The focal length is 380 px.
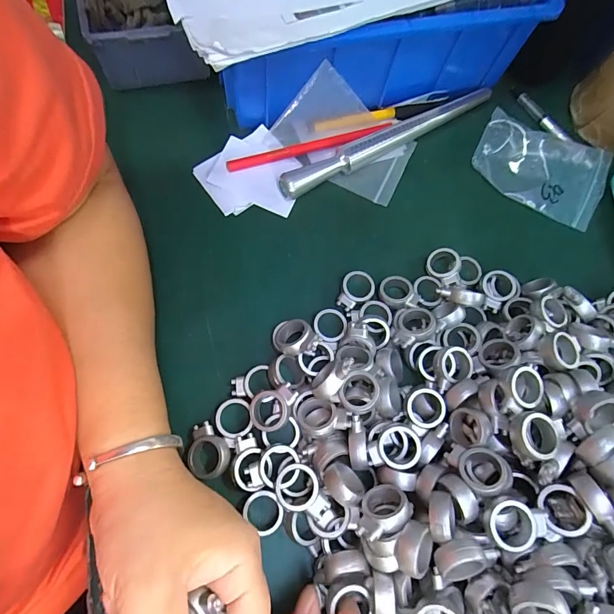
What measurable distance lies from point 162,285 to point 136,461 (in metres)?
0.136

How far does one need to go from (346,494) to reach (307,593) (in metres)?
0.057

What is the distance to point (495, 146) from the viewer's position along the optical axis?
356 millimetres

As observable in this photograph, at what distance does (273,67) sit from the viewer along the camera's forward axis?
28.3 cm

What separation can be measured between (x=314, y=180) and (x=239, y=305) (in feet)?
0.402

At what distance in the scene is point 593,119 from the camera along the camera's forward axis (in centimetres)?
36.3

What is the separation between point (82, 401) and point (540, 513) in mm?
251

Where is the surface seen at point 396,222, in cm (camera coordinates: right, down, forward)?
(7.7, -7.3, 32.7)

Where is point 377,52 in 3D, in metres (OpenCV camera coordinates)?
(0.056, -0.201, 0.300)

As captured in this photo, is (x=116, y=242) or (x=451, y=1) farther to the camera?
(x=451, y=1)

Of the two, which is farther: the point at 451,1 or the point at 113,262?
the point at 451,1

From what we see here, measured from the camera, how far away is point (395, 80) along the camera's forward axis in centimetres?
33.7

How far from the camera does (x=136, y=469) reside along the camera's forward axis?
0.598 ft

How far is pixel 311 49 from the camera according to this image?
274 mm

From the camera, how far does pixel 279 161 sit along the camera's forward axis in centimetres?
33.0

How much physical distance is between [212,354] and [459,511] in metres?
0.184

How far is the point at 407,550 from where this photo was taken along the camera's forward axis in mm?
201

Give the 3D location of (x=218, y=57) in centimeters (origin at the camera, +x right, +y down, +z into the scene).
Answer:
(-5.8, -16.6, 25.2)

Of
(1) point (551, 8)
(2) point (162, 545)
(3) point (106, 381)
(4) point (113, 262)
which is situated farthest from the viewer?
(1) point (551, 8)

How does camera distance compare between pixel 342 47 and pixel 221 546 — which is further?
pixel 342 47

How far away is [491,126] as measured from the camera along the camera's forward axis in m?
0.355

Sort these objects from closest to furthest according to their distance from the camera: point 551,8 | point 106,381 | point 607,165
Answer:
point 106,381 < point 551,8 < point 607,165
